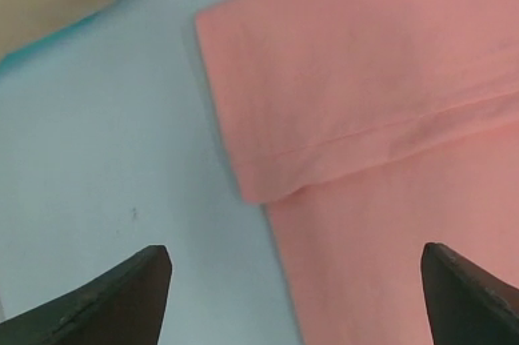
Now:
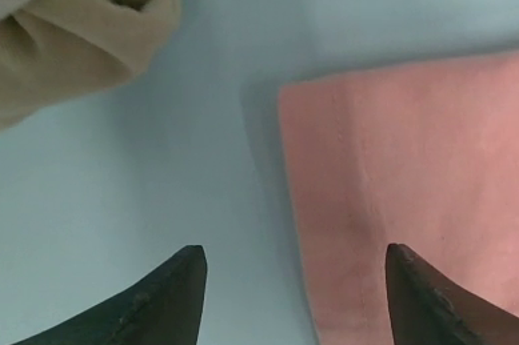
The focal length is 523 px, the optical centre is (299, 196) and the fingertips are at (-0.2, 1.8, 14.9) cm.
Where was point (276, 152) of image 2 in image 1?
[201, 59]
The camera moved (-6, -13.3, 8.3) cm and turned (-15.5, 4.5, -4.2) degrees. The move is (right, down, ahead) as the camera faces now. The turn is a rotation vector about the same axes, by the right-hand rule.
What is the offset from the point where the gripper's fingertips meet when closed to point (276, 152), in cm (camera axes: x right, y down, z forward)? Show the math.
Same point in image 1: (201, 59)
Lens distortion: small
With the camera's turn undone = (201, 59) rotated by (15.5, -4.5, 4.2) degrees = (160, -122)
Disparity in y = -122 - 152 = -274 px
Pixels from centre = -122 - 196 = -318 px
Depth = (focal length · move down - pixels from centre · move ahead) / disparity = (523 · (-13.3) - (-318) · 8.3) / (-274) = (-6955.9 - (-2639.4)) / (-274) = -4316.5 / (-274) = 15.8 cm
Right of the camera = (x - centre x) · depth / focal length = (276 - 299) · 15.8 / 523 = -0.7 cm
Down from the camera = (y - centre y) · depth / focal length = (152 - 196) · 15.8 / 523 = -1.3 cm
Offset = (right, down, depth) - fingertips = (-0.7, -1.3, 15.8) - (-0.2, 1.8, 14.9) = (-0.5, -3.1, 0.9) cm
Would closing now pinch that exact spot? no
